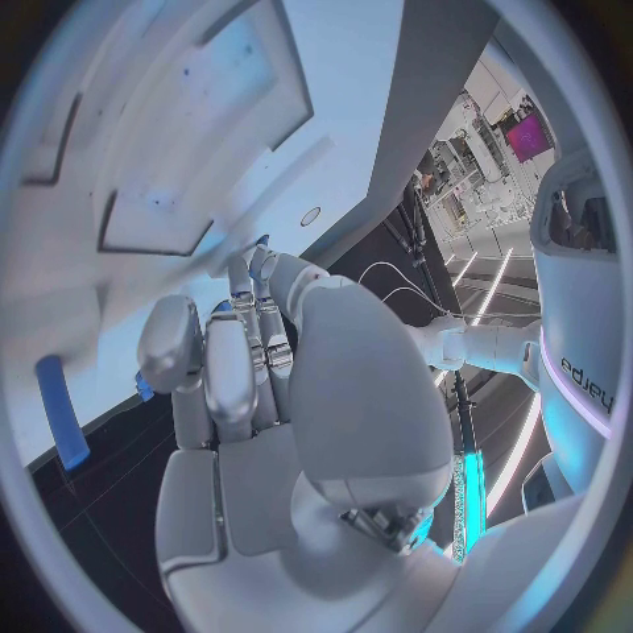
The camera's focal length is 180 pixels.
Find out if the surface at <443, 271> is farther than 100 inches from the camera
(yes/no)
no
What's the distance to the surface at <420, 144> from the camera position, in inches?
7
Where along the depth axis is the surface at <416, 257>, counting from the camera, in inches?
24
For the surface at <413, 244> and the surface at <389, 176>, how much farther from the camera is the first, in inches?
15
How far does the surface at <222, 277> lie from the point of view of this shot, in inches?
5
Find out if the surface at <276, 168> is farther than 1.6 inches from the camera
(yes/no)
yes
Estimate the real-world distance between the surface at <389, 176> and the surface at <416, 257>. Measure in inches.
20
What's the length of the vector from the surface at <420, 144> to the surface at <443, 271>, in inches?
55
